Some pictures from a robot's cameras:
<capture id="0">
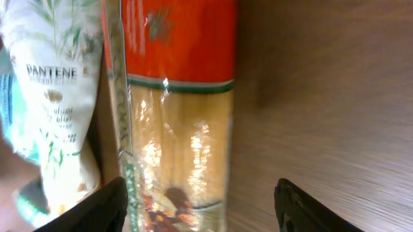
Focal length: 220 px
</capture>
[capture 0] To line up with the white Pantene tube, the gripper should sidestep left.
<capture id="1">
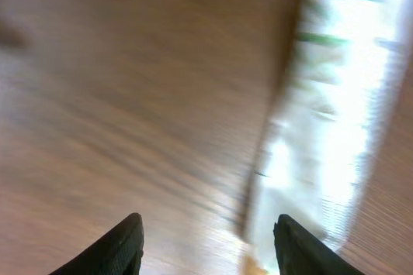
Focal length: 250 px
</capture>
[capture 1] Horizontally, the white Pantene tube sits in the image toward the right.
